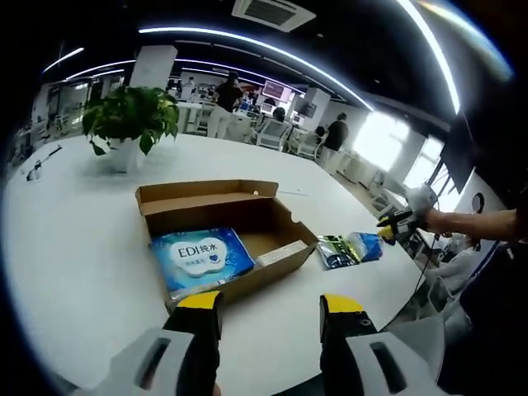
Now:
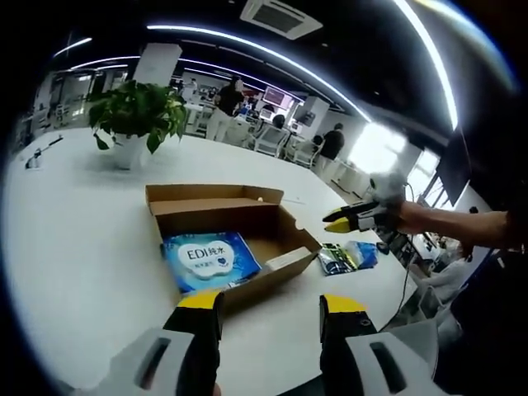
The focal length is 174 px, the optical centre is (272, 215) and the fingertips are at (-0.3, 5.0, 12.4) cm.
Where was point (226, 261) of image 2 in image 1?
[218, 257]
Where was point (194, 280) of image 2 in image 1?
[184, 278]
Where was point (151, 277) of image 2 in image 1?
[144, 277]
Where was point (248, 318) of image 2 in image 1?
[244, 313]
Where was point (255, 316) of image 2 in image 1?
[251, 311]
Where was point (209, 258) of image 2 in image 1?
[201, 256]
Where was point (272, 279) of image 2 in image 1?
[268, 275]
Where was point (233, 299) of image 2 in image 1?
[229, 297]
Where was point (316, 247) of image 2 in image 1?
[312, 240]
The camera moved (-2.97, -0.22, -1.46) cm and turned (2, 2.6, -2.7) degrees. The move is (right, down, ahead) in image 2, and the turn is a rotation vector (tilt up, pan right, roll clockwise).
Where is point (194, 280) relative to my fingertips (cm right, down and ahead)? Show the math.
Match in image 1: (184, 278)
Lens distortion: too large to triangulate
Depth ≈ 23.9 cm
Right of the camera ≈ -12.2 cm
Down from the camera ≈ 10.2 cm
From the fingertips = (right, down, depth) - fingertips = (-12.2, 10.2, 23.9) - (-0.3, 5.0, 12.4) = (-11.9, 5.2, 11.5) cm
Would the fingertips close on that exact spot? no
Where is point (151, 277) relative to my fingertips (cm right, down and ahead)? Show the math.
Match in image 1: (144, 277)
Lens distortion: too large to triangulate
Depth ≈ 22.9 cm
Right of the camera ≈ -20.5 cm
Down from the camera ≈ 10.6 cm
From the fingertips = (right, down, depth) - fingertips = (-20.5, 10.6, 22.9) - (-0.3, 5.0, 12.4) = (-20.2, 5.6, 10.5) cm
Would the fingertips close on that exact spot? no
